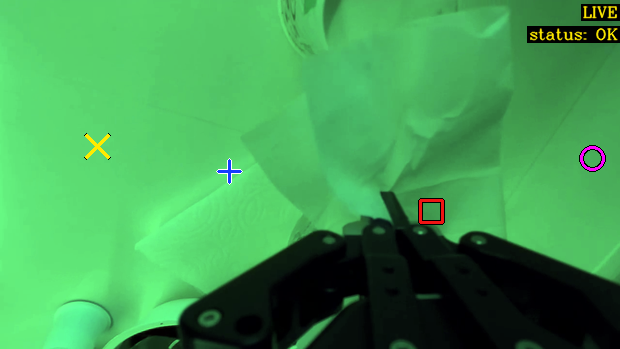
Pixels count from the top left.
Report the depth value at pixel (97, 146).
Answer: about 27.5 centimeters
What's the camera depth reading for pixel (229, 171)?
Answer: about 29.7 centimeters
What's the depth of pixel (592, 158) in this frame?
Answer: about 34.3 centimeters
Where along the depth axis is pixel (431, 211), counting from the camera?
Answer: about 16.9 centimeters
